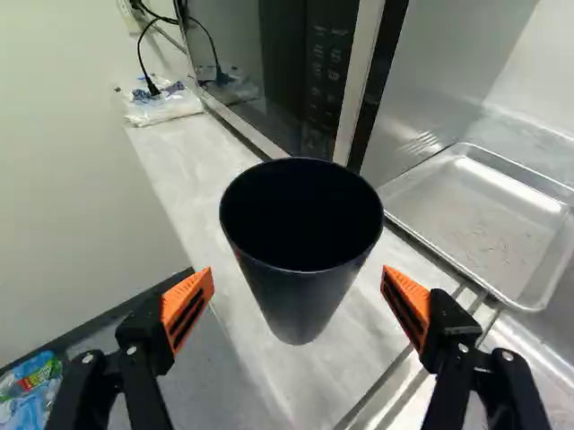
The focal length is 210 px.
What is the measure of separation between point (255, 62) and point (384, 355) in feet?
1.30

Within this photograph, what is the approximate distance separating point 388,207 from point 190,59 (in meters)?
0.56

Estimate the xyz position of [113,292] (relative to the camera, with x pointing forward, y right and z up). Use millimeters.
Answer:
(997, -854, -320)

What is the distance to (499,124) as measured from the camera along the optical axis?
41.6 cm

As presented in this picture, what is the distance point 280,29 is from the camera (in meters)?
0.23

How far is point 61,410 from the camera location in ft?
0.26

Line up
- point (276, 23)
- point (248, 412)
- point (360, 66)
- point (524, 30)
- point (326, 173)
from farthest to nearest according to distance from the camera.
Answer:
1. point (248, 412)
2. point (524, 30)
3. point (276, 23)
4. point (360, 66)
5. point (326, 173)

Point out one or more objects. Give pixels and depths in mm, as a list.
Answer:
- microwave (300, 72): 235 mm
- metal tray (480, 219): 339 mm
- countertop (188, 166): 426 mm

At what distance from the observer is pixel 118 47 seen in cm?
51.6

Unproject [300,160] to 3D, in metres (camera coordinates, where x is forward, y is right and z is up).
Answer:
(0.147, 0.004, 0.044)

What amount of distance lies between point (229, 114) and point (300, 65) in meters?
0.27

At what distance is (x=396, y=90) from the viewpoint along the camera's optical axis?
0.21 m

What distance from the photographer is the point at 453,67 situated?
0.817ft

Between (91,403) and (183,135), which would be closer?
(91,403)

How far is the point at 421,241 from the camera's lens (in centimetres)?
28.2

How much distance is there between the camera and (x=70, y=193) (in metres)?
0.66

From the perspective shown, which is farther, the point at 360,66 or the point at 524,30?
the point at 524,30

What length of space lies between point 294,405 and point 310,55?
1.096ft
